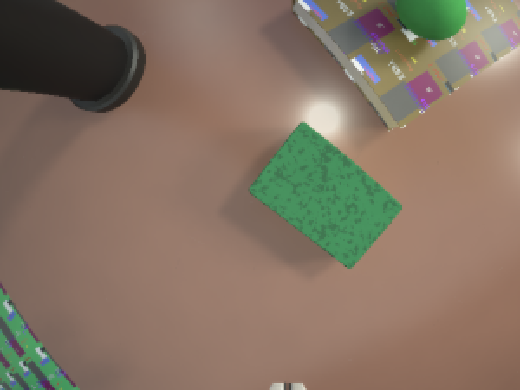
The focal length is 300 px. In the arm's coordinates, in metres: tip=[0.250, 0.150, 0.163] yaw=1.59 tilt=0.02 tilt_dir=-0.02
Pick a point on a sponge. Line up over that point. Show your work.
Sponge: at (325, 196)
Spot straight below the gripper: (289, 239)
Error right in the image ≈ 0.028 m
Error up in the image ≈ 0.045 m
Image right, in the arm's axes = (cos(yaw), sin(yaw)) = (cos(1.59), sin(1.59)) = (-0.019, 1.000)
Image up, in the arm's axes = (-sin(yaw), cos(yaw)) = (-1.000, -0.019)
Move = error right × image right + error up × image up = 0.028 × (-0.019, 1.000) + 0.045 × (-1.000, -0.019) = (-0.046, 0.027) m
Target = tip + move = (0.250, 0.150) + (-0.046, 0.027) = (0.204, 0.177) m
Length of the move = √((-0.046)² + 0.027²) = 0.053 m
Lined up to begin with (within 0.02 m)? 0.053 ≥ 0.02, so no
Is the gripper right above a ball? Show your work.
Ball: at (430, 6)
Spot straight below the gripper: (289, 239)
Error right in the image ≈ 0.098 m
Error up in the image ≈ 0.190 m
Image right, in the arm's axes = (cos(yaw), sin(yaw)) = (cos(1.59), sin(1.59)) = (-0.019, 1.000)
Image up, in the arm's axes = (-sin(yaw), cos(yaw)) = (-1.000, -0.019)
Move = error right × image right + error up × image up = 0.098 × (-0.019, 1.000) + 0.190 × (-1.000, -0.019) = (-0.192, 0.094) m
Target = tip + move = (0.250, 0.150) + (-0.192, 0.094) = (0.058, 0.244) m
Length of the move = √((-0.192)² + 0.094²) = 0.214 m
Lined up (within 0.02 m)? 0.214 ≥ 0.02, so no
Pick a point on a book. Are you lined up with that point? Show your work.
Book: at (389, 45)
Spot straight below the gripper: (289, 239)
Error right in the image ≈ 0.081 m
Error up in the image ≈ 0.172 m
Image right, in the arm's axes = (cos(yaw), sin(yaw)) = (cos(1.59), sin(1.59)) = (-0.019, 1.000)
Image up, in the arm's axes = (-sin(yaw), cos(yaw)) = (-1.000, -0.019)
Move = error right × image right + error up × image up = 0.081 × (-0.019, 1.000) + 0.172 × (-1.000, -0.019) = (-0.174, 0.078) m
Target = tip + move = (0.250, 0.150) + (-0.174, 0.078) = (0.076, 0.228) m
Length of the move = √((-0.174)² + 0.078²) = 0.191 m
Lined up (within 0.02 m)? 0.191 ≥ 0.02, so no
